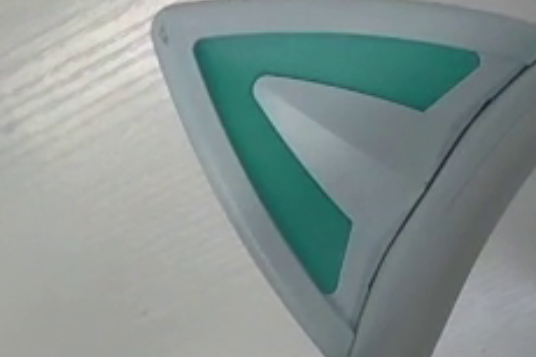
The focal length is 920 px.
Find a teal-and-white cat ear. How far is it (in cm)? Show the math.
Location: (327, 106)
Endpoints: (163, 12), (425, 186)
Size in pixels = √((425 − 163)² + (186 − 12)²) = 315 px
Actual size ≈ 4.0 cm
Depth = focal length × actual size ÷ size in pixels = 920 × 4.0 ÷ 315 = 11.7 cm
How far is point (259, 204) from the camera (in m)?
0.12
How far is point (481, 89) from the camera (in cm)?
11.9
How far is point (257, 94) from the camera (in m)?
0.12
